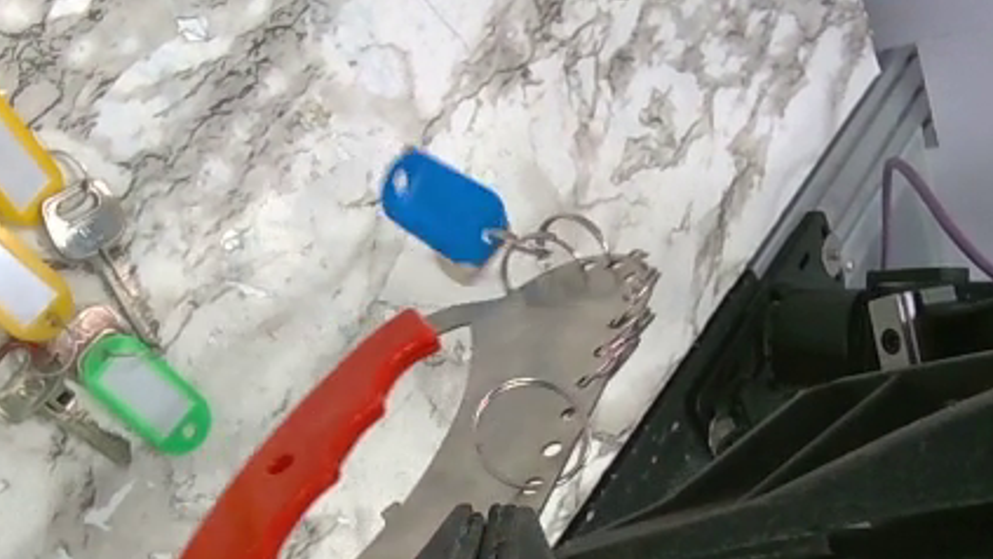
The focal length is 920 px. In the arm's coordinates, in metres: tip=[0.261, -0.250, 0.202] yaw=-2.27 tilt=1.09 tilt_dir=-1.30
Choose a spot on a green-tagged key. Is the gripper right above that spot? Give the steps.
Green-tagged key: pixel (120, 374)
Going straight down, the gripper lands at: (50, 453)
Gap right in the picture ≈ 0.020 m
Gap up in the picture ≈ 0.023 m
Picture right, in the arm's axes = (cos(yaw), sin(yaw)) = (cos(-2.27), sin(-2.27)) = (-0.644, -0.765)
Picture up, in the arm's axes = (-sin(yaw), cos(yaw)) = (0.765, -0.644)
Move = gap right × picture right + gap up × picture up = 0.020 × (-0.644, -0.765) + 0.023 × (0.765, -0.644) = (0.005, -0.030) m
Goal = tip + move = (0.261, -0.250) + (0.005, -0.030) = (0.266, -0.280) m
Distance to move = √(0.005² + (-0.030)²) = 0.030 m
Lined up (within 0.02 m)? 0.030 ≥ 0.02, so no
